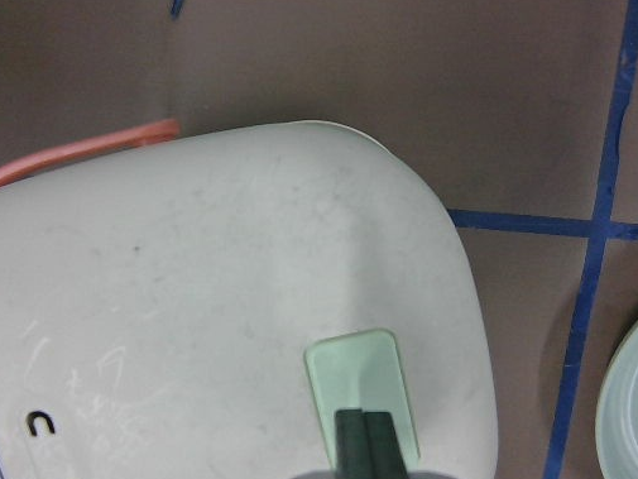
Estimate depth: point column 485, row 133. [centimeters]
32.3 centimetres
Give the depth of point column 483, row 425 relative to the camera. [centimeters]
17.2 centimetres
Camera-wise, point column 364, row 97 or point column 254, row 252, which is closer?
point column 254, row 252
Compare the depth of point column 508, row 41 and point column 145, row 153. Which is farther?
point column 508, row 41
